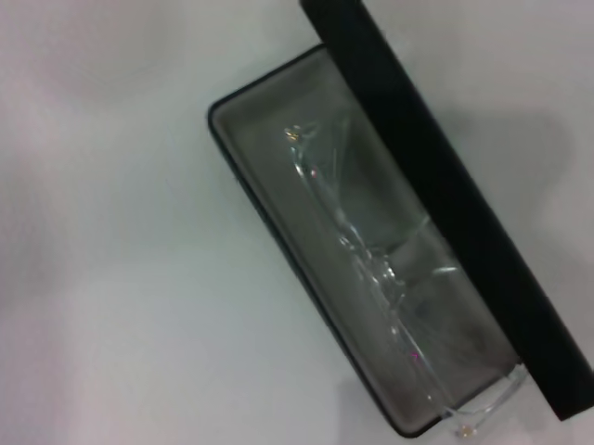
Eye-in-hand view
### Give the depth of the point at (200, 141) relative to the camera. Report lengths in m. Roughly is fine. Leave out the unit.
0.25

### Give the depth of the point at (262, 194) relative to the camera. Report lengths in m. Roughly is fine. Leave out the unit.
0.25

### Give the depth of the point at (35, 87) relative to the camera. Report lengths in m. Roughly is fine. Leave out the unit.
0.25

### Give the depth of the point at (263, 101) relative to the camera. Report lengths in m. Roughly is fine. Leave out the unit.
0.26

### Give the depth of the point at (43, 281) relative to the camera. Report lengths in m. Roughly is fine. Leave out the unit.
0.24

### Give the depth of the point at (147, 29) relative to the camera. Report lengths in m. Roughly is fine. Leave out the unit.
0.26

